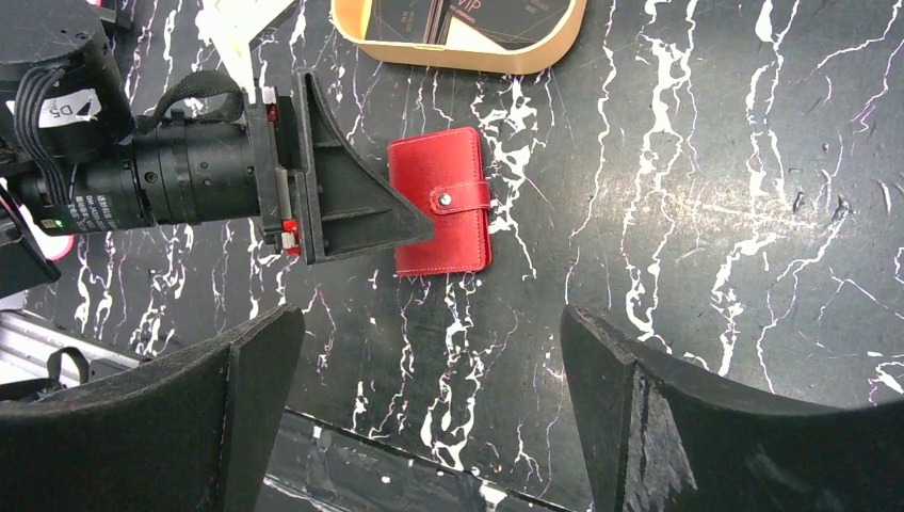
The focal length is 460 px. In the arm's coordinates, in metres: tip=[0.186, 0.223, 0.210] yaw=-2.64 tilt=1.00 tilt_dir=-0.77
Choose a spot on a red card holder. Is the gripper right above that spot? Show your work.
Red card holder: at (434, 159)
Going straight down, the gripper lands at: (553, 299)
Error right in the picture ~ -0.081 m
Error up in the picture ~ 0.104 m
Picture right, in the arm's axes = (cos(yaw), sin(yaw)) = (cos(-2.64), sin(-2.64)) = (-0.877, -0.481)
Picture up, in the arm's axes = (-sin(yaw), cos(yaw)) = (0.481, -0.877)
Move = error right * picture right + error up * picture up = -0.081 * (-0.877, -0.481) + 0.104 * (0.481, -0.877) = (0.121, -0.052) m
New position = tip + move = (0.186, 0.223) + (0.121, -0.052) = (0.307, 0.171) m
Length of the move = sqrt(0.121**2 + (-0.052)**2) = 0.132 m
Lined up (within 0.02 m)? 0.132 >= 0.02, so no
